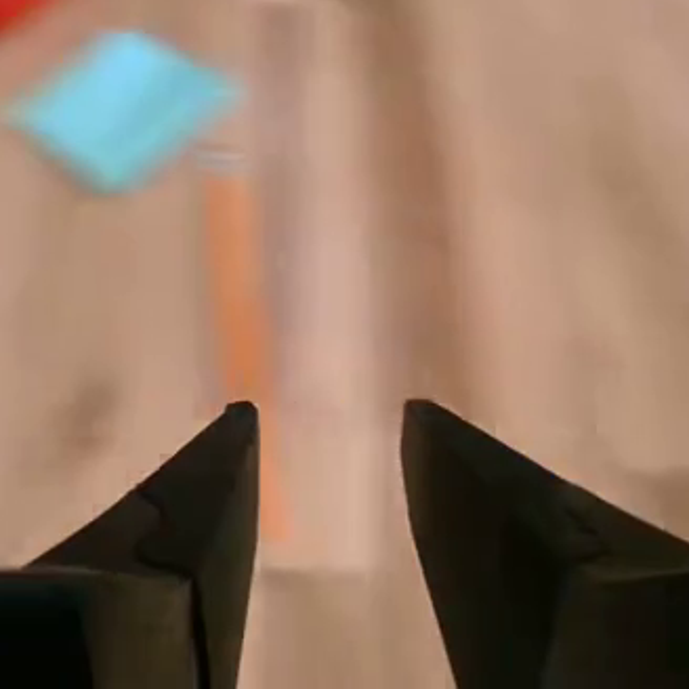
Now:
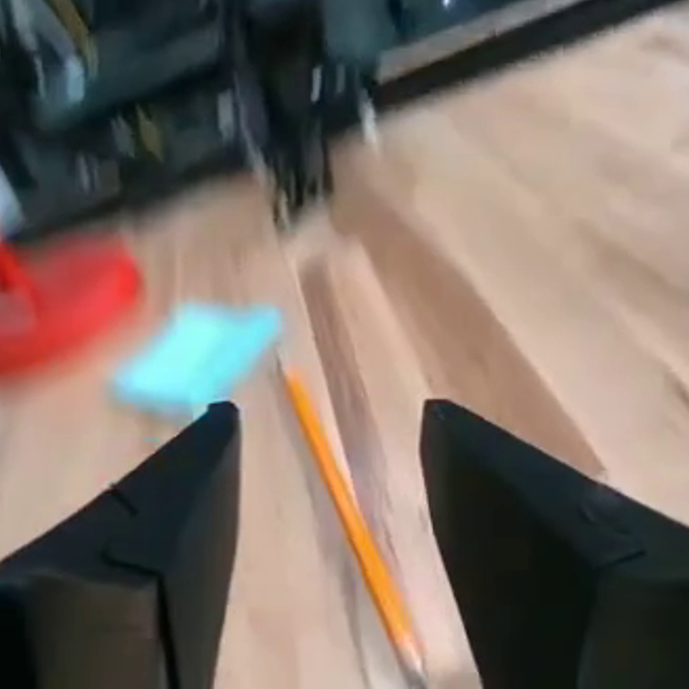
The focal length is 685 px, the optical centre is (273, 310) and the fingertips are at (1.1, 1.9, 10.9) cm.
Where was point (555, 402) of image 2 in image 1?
[491, 307]
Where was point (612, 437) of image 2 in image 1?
[522, 377]
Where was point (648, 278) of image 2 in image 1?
[638, 189]
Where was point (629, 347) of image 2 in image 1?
[582, 279]
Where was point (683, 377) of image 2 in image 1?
[617, 342]
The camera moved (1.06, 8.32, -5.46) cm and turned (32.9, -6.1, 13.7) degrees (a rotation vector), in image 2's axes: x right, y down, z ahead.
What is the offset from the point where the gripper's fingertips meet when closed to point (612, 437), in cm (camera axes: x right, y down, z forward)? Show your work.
Match in image 1: (522, 377)
Lens distortion: small
Without the rotation = (522, 377) rotated by (-32.9, 6.1, -13.7) degrees = (751, 766)
Disparity in y = 766 - 437 = 329 px
Pixels from centre = 766 - 310 = 456 px
Depth = (focal length × move down - pixels from centre × move ahead) / disparity = (685 × 8.32 - 456 × (-5.46)) / 329 = (5699.2 - (-2489.76)) / 329 = 8188.96 / 329 = 24.9 cm
Right of the camera = (x - centre x) × depth / focal length = (612 - 273) × 24.9 / 685 = 12.3 cm
Down from the camera = (y - centre y) × depth / focal length = (437 - 310) × 24.9 / 685 = 4.6 cm
From the fingertips = (right, down, depth) - fingertips = (12.3, 4.6, 24.9) - (1.1, 1.9, 10.9) = (11.2, 2.7, 14.0) cm
Is that point where the fingertips would close? no
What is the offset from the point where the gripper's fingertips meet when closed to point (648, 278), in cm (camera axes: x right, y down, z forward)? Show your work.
Match in image 1: (638, 189)
Lens distortion: small
Without the rotation = (638, 189) rotated by (-32.9, 6.1, -13.7) degrees = (758, 494)
Disparity in y = 494 - 278 = 216 px
Pixels from centre = 494 - 310 = 184 px
Depth = (focal length × move down - pixels from centre × move ahead) / disparity = (685 × 8.32 - 184 × (-5.46)) / 216 = (5699.2 - (-1004.64)) / 216 = 6703.84 / 216 = 31.0 cm
Right of the camera = (x - centre x) × depth / focal length = (648 - 273) × 31.0 / 685 = 17.0 cm
Down from the camera = (y - centre y) × depth / focal length = (278 - 310) × 31.0 / 685 = -1.4 cm
From the fingertips = (right, down, depth) - fingertips = (17.0, -1.4, 31.0) - (1.1, 1.9, 10.9) = (15.9, -3.3, 20.1) cm
Is that point where the fingertips would close? no
